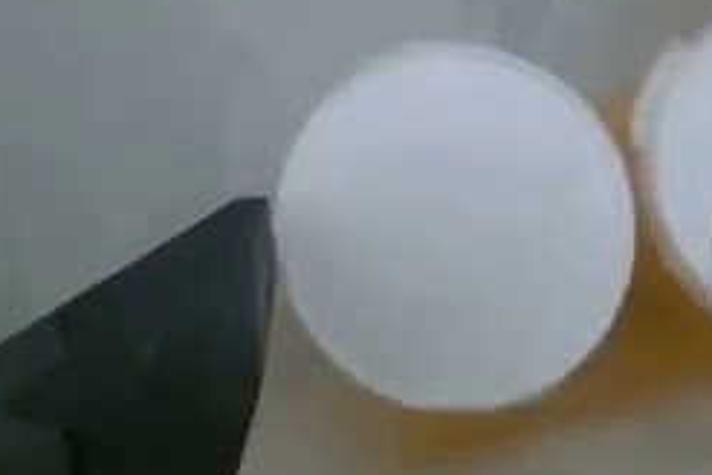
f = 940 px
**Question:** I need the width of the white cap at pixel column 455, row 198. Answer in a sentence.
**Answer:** Width-wise, the white cap at pixel column 455, row 198 comes in at 4.6cm.

